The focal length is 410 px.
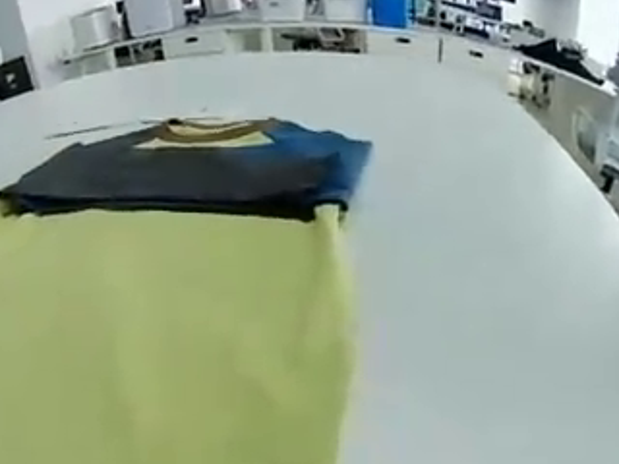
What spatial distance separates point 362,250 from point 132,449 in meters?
0.173

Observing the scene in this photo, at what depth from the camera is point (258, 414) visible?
15.1 centimetres

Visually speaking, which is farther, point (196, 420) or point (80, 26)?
point (80, 26)

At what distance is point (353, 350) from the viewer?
18.3cm

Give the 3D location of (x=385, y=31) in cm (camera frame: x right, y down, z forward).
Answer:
(44.5, -111.2, 201.4)

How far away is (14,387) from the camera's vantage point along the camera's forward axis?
15.3 cm

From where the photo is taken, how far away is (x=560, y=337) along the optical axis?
198 mm

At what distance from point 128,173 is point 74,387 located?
9.37 inches

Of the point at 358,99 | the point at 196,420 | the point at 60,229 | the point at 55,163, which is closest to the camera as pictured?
the point at 196,420

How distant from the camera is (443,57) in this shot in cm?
203.6

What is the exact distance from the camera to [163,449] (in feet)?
0.440

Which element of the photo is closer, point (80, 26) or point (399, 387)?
point (399, 387)

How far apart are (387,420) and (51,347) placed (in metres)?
0.173

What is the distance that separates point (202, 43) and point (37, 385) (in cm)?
238.9

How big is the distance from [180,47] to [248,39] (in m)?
0.518

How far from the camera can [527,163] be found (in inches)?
16.55

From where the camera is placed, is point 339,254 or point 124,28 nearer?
point 339,254

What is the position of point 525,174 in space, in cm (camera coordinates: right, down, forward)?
(22.6, -7.5, 38.8)

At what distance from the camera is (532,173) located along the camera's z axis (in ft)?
1.303

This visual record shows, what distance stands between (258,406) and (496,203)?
0.868ft

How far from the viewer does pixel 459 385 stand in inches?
6.60

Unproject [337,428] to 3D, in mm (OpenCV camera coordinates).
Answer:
(13, 76, 147)

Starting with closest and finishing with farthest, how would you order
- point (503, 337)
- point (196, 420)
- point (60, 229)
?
point (196, 420) < point (503, 337) < point (60, 229)
